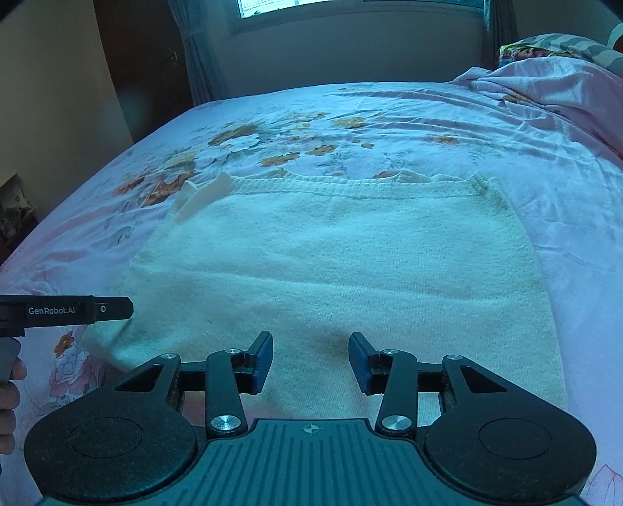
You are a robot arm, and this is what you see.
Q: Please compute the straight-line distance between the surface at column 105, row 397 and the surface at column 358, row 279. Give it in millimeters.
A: 183
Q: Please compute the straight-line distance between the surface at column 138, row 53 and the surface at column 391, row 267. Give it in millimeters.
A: 2599
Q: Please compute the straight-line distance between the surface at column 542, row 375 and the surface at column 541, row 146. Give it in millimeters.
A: 453
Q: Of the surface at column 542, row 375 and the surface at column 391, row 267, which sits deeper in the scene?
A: surface at column 391, row 267
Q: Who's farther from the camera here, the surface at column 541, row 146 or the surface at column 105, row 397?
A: surface at column 541, row 146
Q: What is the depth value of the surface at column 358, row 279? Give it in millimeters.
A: 214
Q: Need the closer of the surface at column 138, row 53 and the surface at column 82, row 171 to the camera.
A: surface at column 138, row 53
